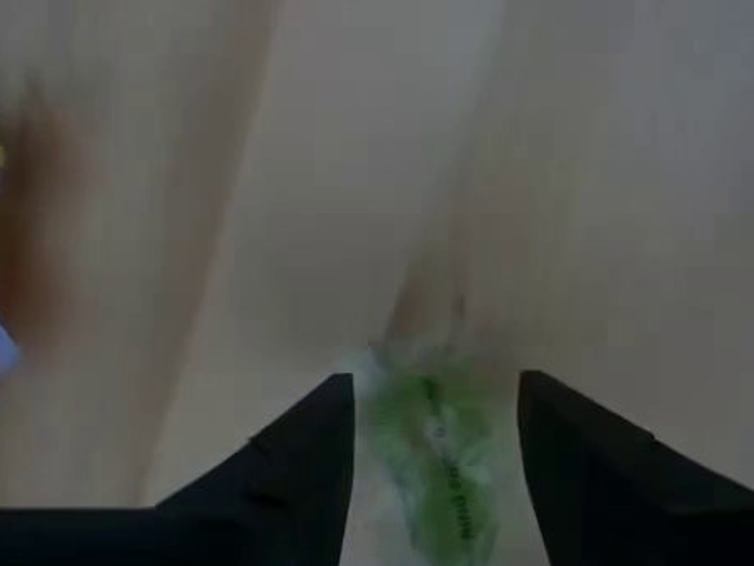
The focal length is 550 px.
From the end effector's own viewpoint, up or down to point at the pale green wrapped packet located at (430, 450)?
down

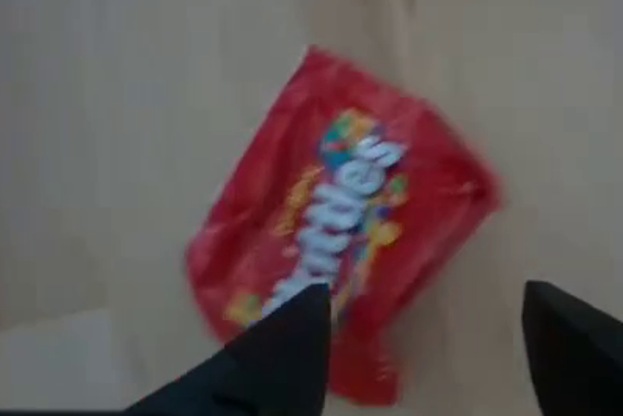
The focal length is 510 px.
From the end effector's own viewpoint, up or down to point at the red packet located at (339, 214)?
up

